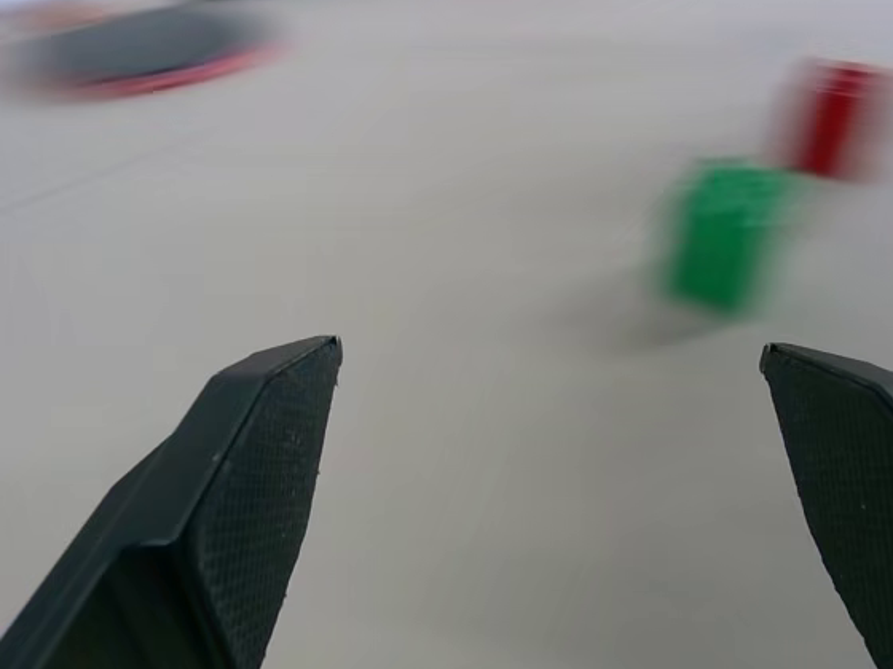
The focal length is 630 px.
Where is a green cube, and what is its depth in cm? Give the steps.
Location: (724, 220)
Edge pixels: (704, 303), (740, 161)
Size in pixels = sqrt((740 - 704)^2 + (303 - 161)^2) = 146 px
Physical size ≈ 4.8 cm
Distance = focal length * physical size / size in pixels = 630 * 4.8 / 146 = 20.7 cm
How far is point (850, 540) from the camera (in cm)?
7.6
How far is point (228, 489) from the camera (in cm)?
6.3
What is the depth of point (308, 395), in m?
0.087
